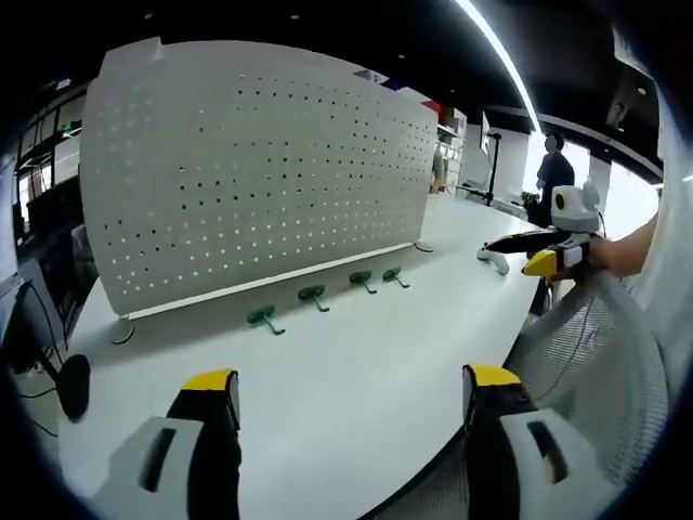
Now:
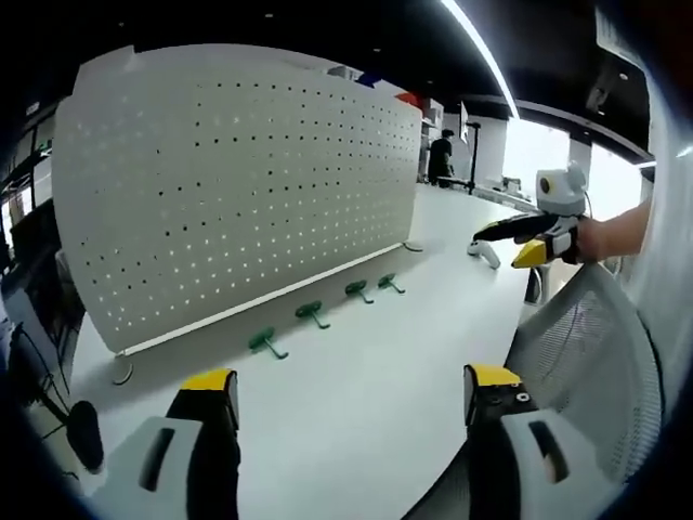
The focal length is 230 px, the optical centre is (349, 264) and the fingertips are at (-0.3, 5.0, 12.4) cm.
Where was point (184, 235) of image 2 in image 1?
[199, 210]
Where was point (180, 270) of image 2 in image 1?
[192, 242]
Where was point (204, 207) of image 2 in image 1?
[218, 187]
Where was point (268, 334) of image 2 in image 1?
[268, 311]
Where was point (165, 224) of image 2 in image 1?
[180, 198]
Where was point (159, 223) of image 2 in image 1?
[175, 197]
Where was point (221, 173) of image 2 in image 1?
[235, 159]
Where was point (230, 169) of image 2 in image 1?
[246, 154]
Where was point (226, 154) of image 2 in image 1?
[243, 141]
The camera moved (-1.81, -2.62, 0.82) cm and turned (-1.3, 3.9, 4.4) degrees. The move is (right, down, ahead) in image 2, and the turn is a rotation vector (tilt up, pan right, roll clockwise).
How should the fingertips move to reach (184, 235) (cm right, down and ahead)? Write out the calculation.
Match in image 1: (199, 210)
Lens distortion: too large to triangulate
Depth ≈ 23.7 cm
Right of the camera ≈ -21.1 cm
Down from the camera ≈ -3.7 cm
From the fingertips = (right, down, depth) - fingertips = (-21.1, -3.7, 23.7) - (-0.3, 5.0, 12.4) = (-20.8, -8.7, 11.3) cm
Would closing now pinch that exact spot? no
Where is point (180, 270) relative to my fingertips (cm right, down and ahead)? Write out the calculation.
Match in image 1: (192, 242)
Lens distortion: too large to triangulate
Depth ≈ 24.6 cm
Right of the camera ≈ -22.6 cm
Down from the camera ≈ 0.8 cm
From the fingertips = (right, down, depth) - fingertips = (-22.6, 0.8, 24.6) - (-0.3, 5.0, 12.4) = (-22.3, -4.2, 12.2) cm
Would closing now pinch that exact spot? no
